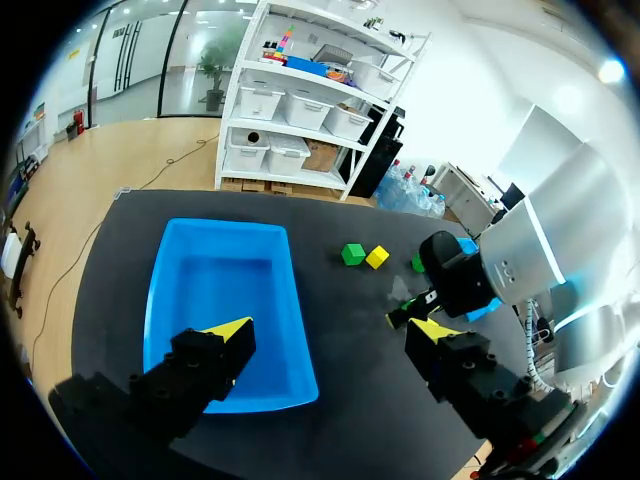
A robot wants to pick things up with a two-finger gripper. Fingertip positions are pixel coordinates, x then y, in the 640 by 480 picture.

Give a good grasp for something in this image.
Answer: [[338, 245], [361, 270]]

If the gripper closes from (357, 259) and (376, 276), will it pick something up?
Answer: No

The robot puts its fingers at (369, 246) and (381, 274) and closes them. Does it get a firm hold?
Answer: Yes

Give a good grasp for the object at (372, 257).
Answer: [[366, 251], [384, 268]]

